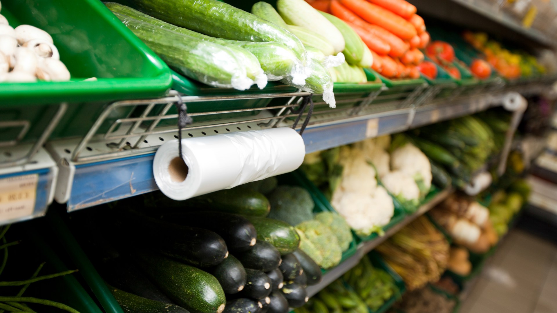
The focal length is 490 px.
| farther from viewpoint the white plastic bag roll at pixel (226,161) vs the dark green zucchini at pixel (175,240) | The dark green zucchini. |
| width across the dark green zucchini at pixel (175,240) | 0.059 m. |
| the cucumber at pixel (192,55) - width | 0.054 m. |
